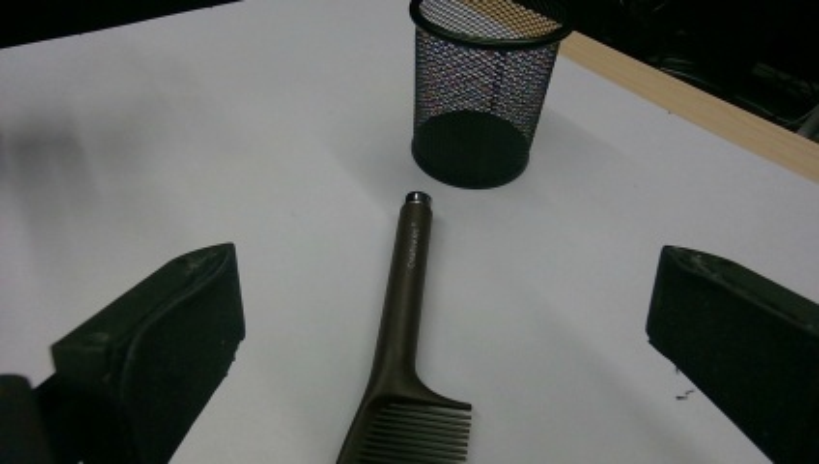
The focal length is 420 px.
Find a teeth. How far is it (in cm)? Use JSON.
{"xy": [416, 434], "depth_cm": 16.6}
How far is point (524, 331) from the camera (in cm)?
20.7
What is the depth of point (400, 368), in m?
0.178
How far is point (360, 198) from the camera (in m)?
0.268
